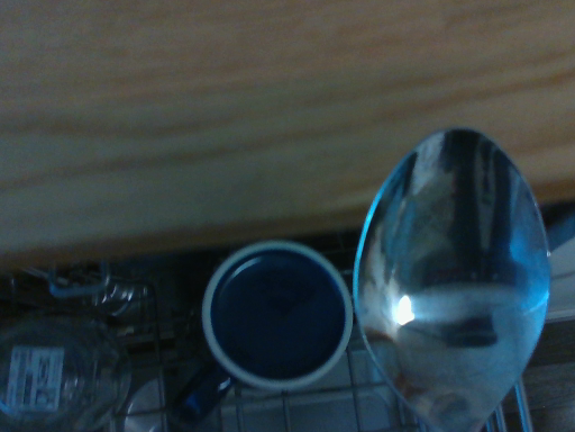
pixel (370, 174) range from camera	21 cm
true distance pixel (366, 178) to pixel (486, 88)	5 cm
pixel (434, 66) z distance from camera	22 cm
pixel (486, 88) observed depth	21 cm
pixel (57, 173) depth value	22 cm
distance from camera to pixel (366, 178)	21 cm
